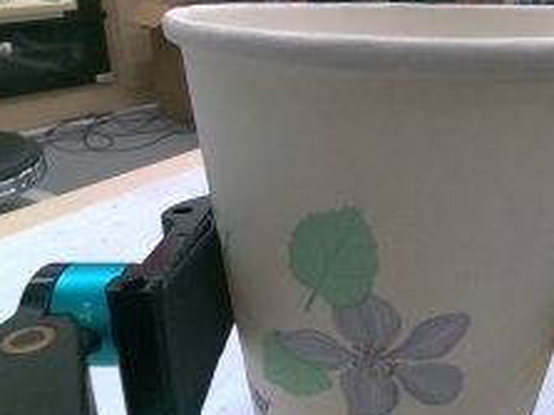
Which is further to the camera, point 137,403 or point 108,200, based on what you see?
point 108,200

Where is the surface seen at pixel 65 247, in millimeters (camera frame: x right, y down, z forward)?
(-130, 25, 356)

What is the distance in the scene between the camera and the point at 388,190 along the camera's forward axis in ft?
0.20

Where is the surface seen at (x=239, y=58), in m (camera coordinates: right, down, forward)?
(-0.004, -0.017, 0.063)

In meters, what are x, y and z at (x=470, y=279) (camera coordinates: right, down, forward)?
(0.025, 0.009, 0.066)

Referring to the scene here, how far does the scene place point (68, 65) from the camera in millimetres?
2615

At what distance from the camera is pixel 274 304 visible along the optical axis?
0.08m

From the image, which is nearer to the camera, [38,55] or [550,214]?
[550,214]

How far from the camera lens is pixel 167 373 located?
0.08m

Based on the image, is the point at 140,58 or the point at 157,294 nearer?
the point at 157,294

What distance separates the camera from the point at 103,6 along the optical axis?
2625 millimetres

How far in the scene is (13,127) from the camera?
2522mm

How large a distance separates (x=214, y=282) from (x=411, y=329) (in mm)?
34

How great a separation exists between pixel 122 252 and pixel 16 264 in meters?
0.06

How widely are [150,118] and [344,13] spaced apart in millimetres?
2720

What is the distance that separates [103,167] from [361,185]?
221.4 centimetres

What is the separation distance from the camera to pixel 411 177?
60 millimetres

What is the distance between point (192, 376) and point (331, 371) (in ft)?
0.07

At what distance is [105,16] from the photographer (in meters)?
2.65

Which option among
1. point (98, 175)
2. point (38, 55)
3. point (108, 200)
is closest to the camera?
point (108, 200)

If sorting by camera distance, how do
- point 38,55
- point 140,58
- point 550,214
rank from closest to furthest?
1. point 550,214
2. point 38,55
3. point 140,58

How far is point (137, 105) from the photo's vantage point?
2883 millimetres

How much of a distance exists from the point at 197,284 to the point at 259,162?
0.03 m
